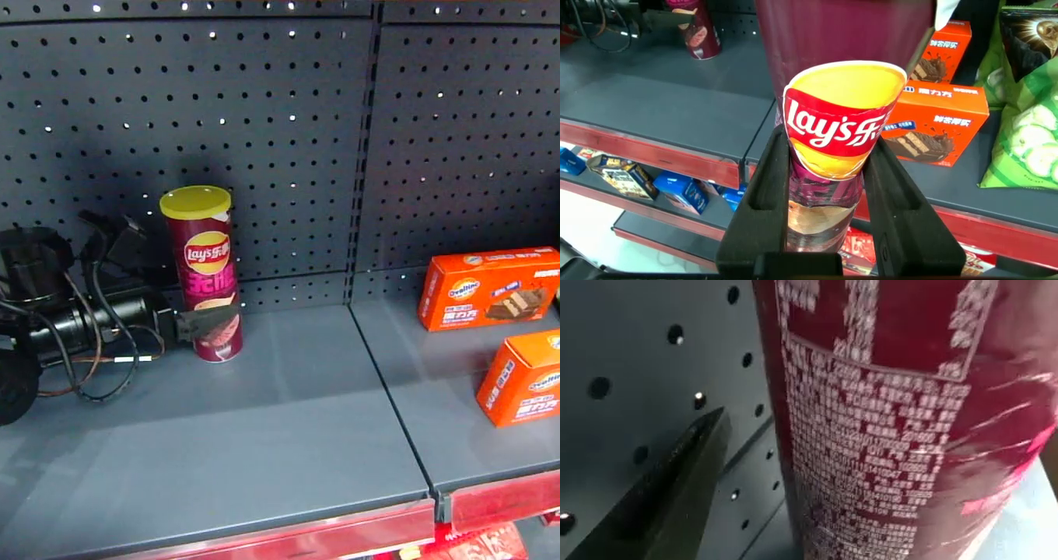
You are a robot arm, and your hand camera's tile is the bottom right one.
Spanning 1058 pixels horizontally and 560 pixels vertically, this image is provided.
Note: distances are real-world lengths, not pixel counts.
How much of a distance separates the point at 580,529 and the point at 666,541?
0.03m

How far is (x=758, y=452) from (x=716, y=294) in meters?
0.07

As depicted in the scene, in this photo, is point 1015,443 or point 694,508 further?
point 694,508

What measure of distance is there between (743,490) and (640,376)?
7.4cm

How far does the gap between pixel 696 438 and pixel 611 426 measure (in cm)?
2.1

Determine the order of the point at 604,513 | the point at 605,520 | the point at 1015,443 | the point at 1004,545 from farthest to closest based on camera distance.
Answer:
the point at 1004,545
the point at 604,513
the point at 605,520
the point at 1015,443

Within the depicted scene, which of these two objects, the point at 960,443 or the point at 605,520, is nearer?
the point at 960,443

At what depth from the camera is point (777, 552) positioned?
7.11 inches

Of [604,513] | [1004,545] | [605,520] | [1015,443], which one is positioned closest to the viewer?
[1015,443]

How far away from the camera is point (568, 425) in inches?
3.59

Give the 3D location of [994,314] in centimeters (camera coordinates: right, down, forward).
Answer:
(2.3, -1.3, 4.7)

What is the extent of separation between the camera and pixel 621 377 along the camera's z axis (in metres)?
0.10

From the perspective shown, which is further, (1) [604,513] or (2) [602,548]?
(1) [604,513]

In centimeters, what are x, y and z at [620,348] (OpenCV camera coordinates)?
(-4.4, -1.7, 9.6)

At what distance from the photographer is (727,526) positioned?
161mm

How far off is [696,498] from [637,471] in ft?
0.08

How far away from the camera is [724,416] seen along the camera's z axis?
12.4 centimetres

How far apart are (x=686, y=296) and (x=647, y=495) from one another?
54mm

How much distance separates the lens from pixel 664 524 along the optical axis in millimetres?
81

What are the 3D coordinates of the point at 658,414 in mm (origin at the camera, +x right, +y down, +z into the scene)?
(-41, -1, 113)

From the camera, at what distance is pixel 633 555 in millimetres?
74

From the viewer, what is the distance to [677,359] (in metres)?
0.11

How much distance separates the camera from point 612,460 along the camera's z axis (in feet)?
0.34
